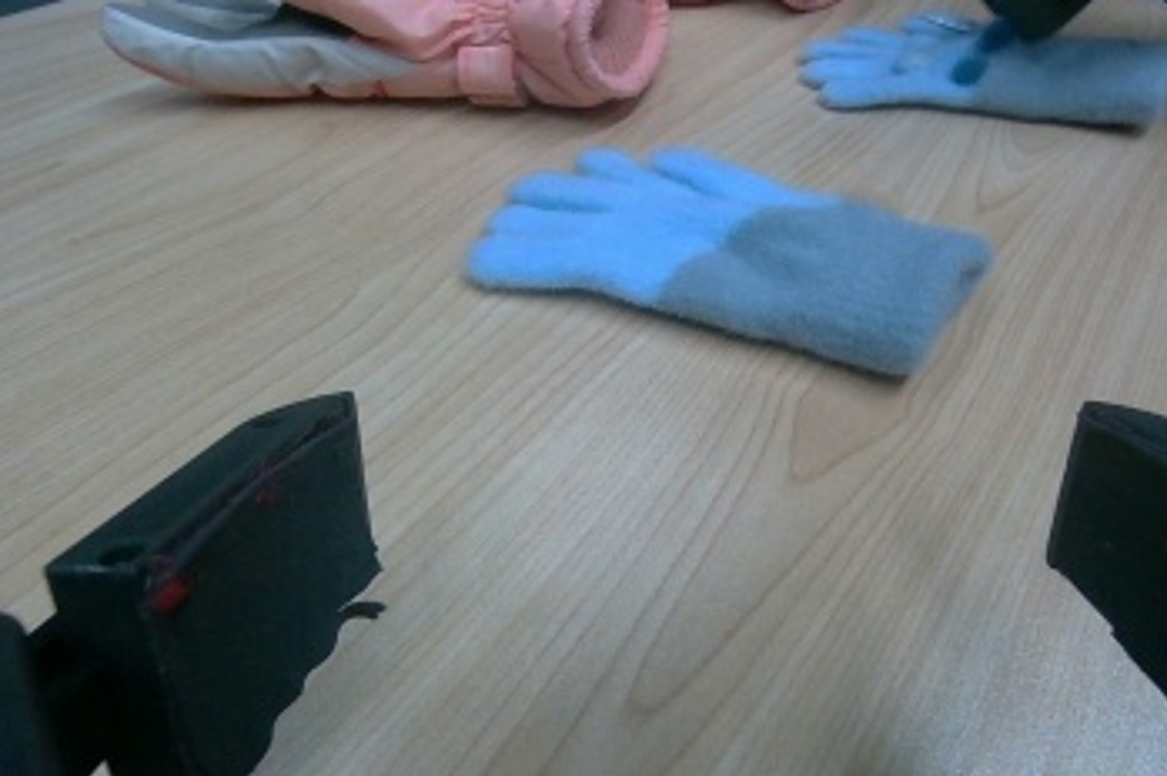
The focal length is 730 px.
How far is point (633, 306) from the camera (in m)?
0.195
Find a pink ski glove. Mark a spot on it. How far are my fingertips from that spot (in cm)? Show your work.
Where the fingertips would meet: pixel (703, 450), depth ≈ 11.4 cm
Pink ski glove: pixel (493, 51), depth ≈ 25.7 cm
Forward = object depth − fingertip depth = 25.7 − 11.4 = 14.3 cm
Right of the fingertips ≈ -6.3 cm
Down from the fingertips ≈ -13.2 cm
Total distance = √(forward² + right² + down²) = √(14.3² + (-6.3)² + (-13.2)²) = 20.5 cm
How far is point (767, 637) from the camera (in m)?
0.129
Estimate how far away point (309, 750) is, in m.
0.116
